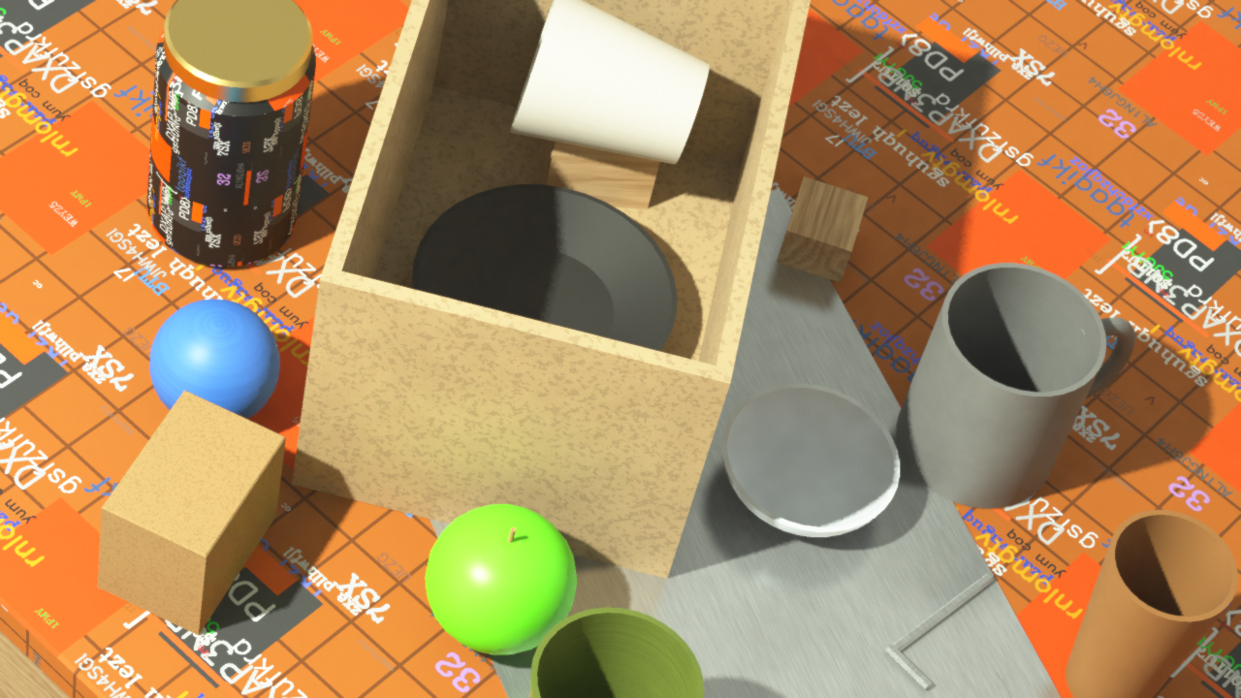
Q: depth from camera for the jar at pixel (230, 128)
A rough figure will do.
A: 5 ft
Q: How far off is the surface at (272, 23) from the cup at pixel (1166, 581)? A rough figure will do.
A: 2 ft
Q: What is the depth value of the cup at pixel (1166, 581)? A rough figure will do.
A: 5 ft
Q: Compute the depth of the surface at (1030, 297) in camera coordinates. A rough figure will do.
A: 5 ft
